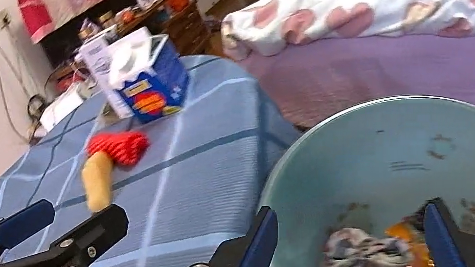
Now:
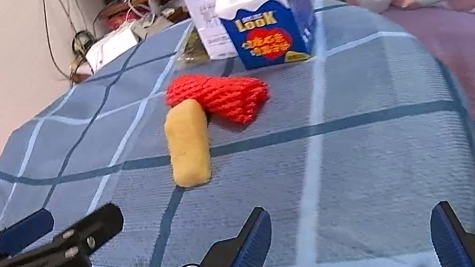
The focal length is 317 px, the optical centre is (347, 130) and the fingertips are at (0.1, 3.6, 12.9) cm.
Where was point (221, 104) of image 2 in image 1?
[116, 153]
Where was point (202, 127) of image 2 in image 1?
[105, 170]
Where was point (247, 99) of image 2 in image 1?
[131, 147]
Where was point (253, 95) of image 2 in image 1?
[135, 144]
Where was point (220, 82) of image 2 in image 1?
[116, 137]
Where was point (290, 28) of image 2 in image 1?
[161, 89]
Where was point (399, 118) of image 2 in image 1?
[215, 147]
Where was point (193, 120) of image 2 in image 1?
[98, 166]
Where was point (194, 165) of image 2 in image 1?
[98, 196]
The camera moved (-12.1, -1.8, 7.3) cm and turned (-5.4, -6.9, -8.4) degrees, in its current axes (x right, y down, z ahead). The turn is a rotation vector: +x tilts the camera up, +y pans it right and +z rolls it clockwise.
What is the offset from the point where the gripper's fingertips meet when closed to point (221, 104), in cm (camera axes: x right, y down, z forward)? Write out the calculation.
Same point in image 1: (116, 153)
Lens distortion: too large to triangulate
Estimated depth: about 23.9 cm
Right of the camera: about -10.1 cm
Down from the camera: about -2.1 cm
Offset = (right, down, depth) - fingertips = (-10.1, -2.1, 23.9) - (0.1, 3.6, 12.9) = (-10.2, -5.7, 11.0) cm
Between the fingers? no
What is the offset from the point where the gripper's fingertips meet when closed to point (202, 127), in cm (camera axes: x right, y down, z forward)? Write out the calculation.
Same point in image 1: (105, 170)
Lens distortion: too large to triangulate
Estimated depth: about 22.8 cm
Right of the camera: about -11.3 cm
Down from the camera: about -0.3 cm
Offset = (right, down, depth) - fingertips = (-11.3, -0.3, 22.8) - (0.1, 3.6, 12.9) = (-11.4, -3.9, 9.9) cm
Between the fingers? no
